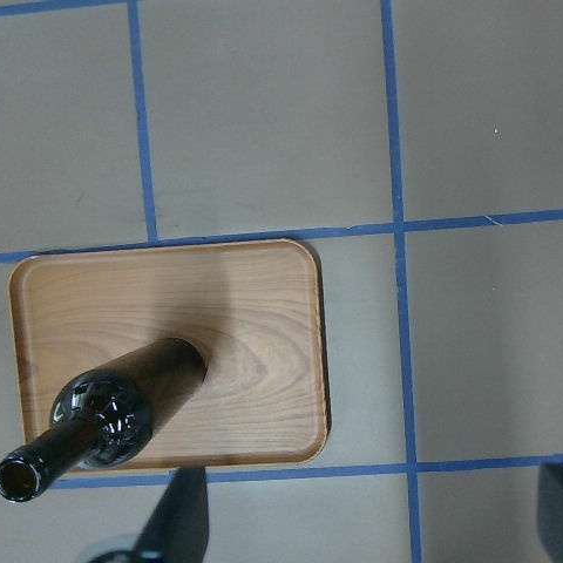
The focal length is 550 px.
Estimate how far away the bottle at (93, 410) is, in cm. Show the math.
Physical span: about 6.7 cm
Edge pixels: (78, 376), (117, 463)
Span in pixels = sqrt((117 - 78)^2 + (463 - 376)^2) = 95 px
Depth = focal length * physical span / span in pixels = 550 * 6.7 / 95 = 38.8 cm
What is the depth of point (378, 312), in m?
0.534
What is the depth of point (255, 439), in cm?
54.8
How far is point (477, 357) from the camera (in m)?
0.533
